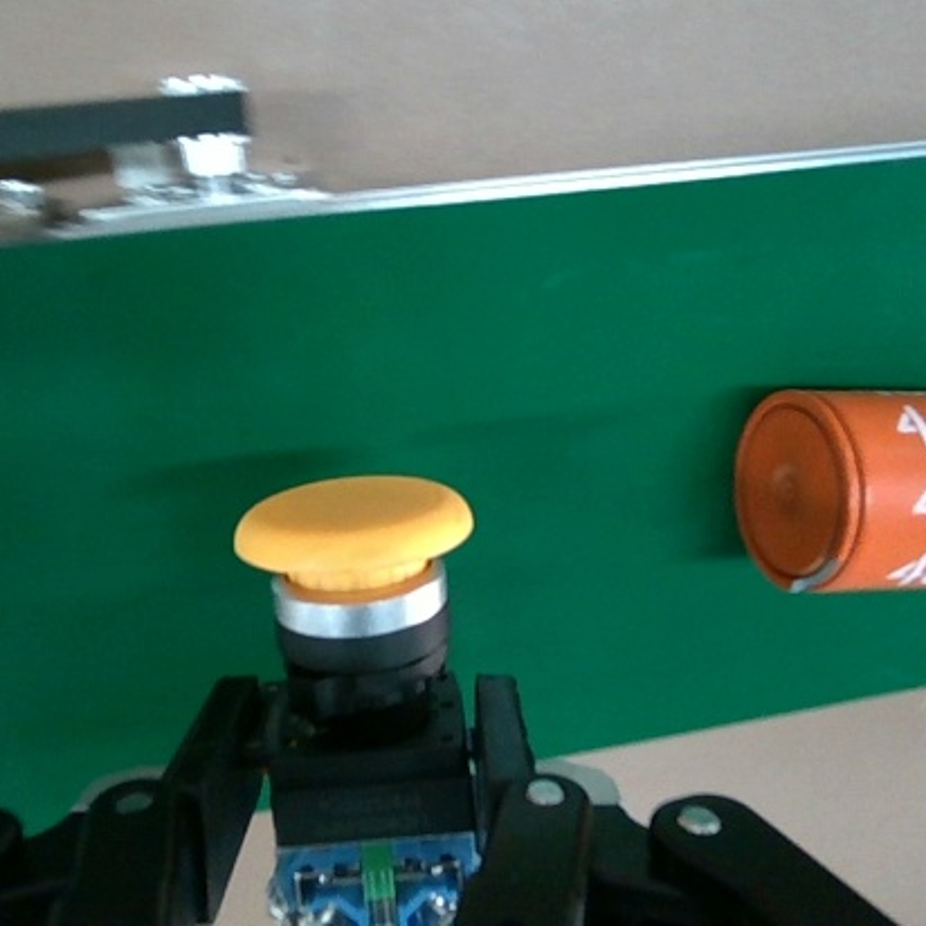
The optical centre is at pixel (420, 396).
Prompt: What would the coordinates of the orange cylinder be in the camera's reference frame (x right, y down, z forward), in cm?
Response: (9.3, 1.9, 18.1)

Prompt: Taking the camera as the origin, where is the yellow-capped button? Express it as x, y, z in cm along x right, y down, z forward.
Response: (-1.0, 2.2, 13.7)

